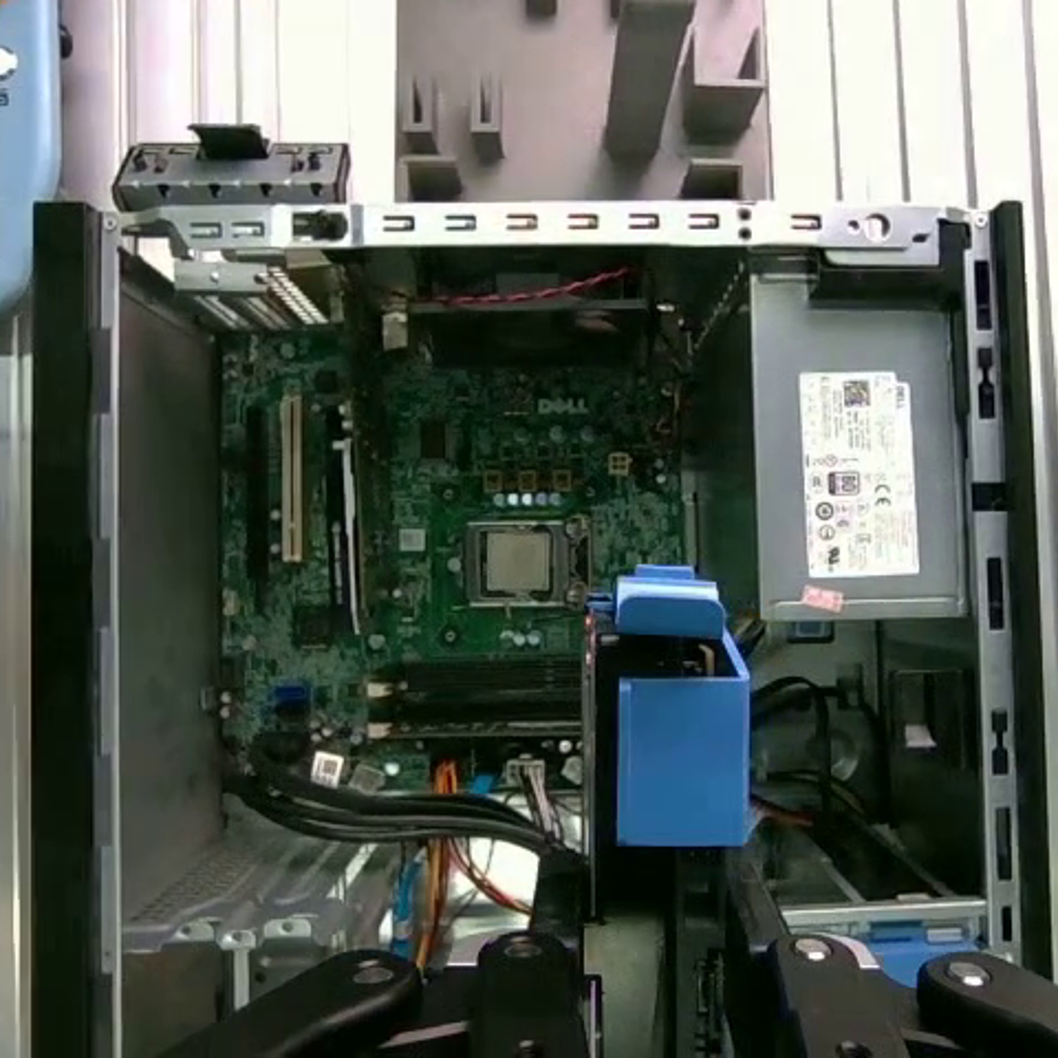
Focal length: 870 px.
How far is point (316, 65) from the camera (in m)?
0.48
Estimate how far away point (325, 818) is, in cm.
38.3
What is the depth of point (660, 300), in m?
0.37
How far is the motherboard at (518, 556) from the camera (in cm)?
45.5
